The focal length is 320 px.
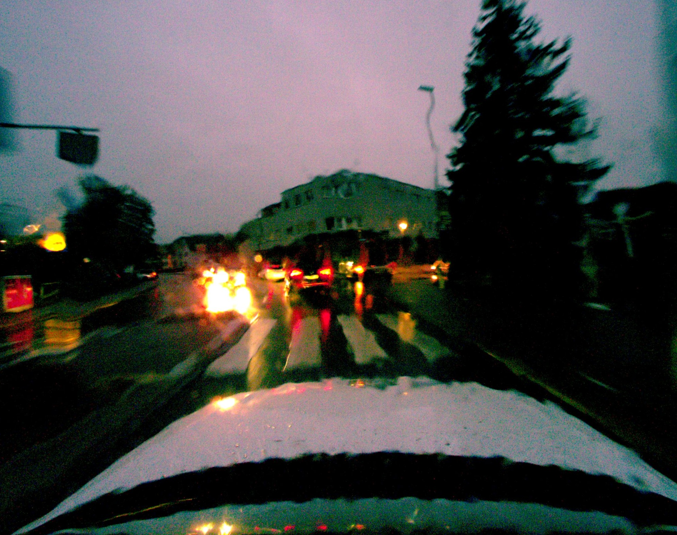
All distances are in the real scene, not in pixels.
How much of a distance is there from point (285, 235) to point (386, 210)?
47.1ft

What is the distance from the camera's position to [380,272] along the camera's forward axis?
26474 mm

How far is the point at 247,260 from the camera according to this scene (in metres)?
64.4

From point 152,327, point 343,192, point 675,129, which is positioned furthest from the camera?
point 343,192

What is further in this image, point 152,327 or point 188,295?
point 188,295

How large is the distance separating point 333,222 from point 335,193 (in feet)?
10.9

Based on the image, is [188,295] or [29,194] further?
[188,295]

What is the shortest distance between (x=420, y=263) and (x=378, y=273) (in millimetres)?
10434

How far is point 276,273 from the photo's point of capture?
26.9 metres

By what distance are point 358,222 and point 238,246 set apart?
35.4 meters

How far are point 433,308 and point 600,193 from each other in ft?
32.8

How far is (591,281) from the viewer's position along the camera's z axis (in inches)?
322

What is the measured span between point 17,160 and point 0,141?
199mm

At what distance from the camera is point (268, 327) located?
7709 millimetres

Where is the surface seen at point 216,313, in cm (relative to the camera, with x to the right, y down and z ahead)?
(-331, 123, 929)

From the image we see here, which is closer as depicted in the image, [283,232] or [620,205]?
[620,205]

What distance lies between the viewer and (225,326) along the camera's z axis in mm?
7721

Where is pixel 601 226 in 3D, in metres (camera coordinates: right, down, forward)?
(24.35, -3.76, 27.56)

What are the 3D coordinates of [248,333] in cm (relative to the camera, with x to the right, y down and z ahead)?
(-187, 137, 708)

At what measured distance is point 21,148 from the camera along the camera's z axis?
3.55 m

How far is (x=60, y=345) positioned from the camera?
706 centimetres

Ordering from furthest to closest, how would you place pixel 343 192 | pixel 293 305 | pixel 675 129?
pixel 343 192
pixel 293 305
pixel 675 129

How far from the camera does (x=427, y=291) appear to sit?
12462 mm
